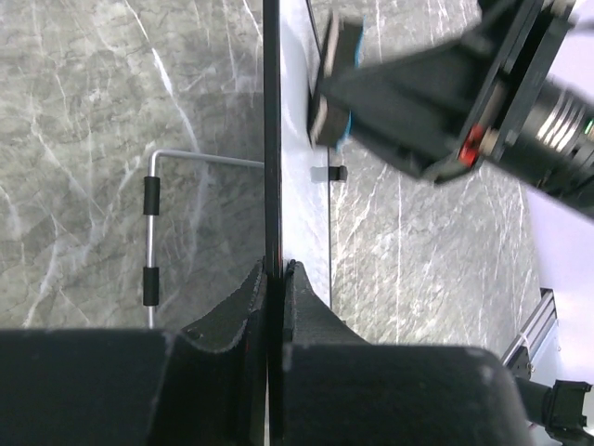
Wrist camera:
Operator: i need the depth for the point at (205, 255)
Spell it out.
Robot: Twenty-eight centimetres
Operator: Report the depth value at the point at (284, 190). Spell it out.
Robot: Thirteen centimetres
Operator: Depth to the point at (271, 212), please. Spell it out.
Robot: Thirteen centimetres
Operator: Can you tell me which is farther away, the point at (358, 167) or the point at (548, 135)?
Robot: The point at (358, 167)
Operator: Depth reading at the point at (22, 174)? Spell it out.
Robot: Twenty-one centimetres
Operator: please estimate depth for the point at (431, 288)
Spell it out.
Robot: Forty-eight centimetres
Operator: Estimate the true distance between the point at (358, 167) and the point at (271, 212). Spell it out.
Robot: Twenty-eight centimetres
